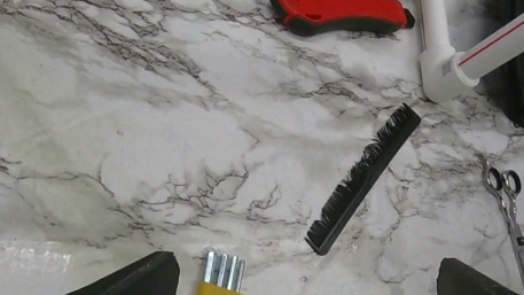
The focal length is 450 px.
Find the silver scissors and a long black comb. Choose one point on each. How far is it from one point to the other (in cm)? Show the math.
Silver scissors: pixel (503, 184), depth ≈ 46.0 cm
Long black comb: pixel (353, 189), depth ≈ 36.0 cm
Offset across the image ≈ 16.2 cm
Depth offset = 46.0 − 36.0 = 10.0 cm
Total distance = √(offset across the image² + depth offset²) = √(16.2² + 10.0²) = 19.0 cm
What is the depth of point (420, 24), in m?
0.447
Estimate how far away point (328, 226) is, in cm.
34.0
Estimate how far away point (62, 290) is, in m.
0.245
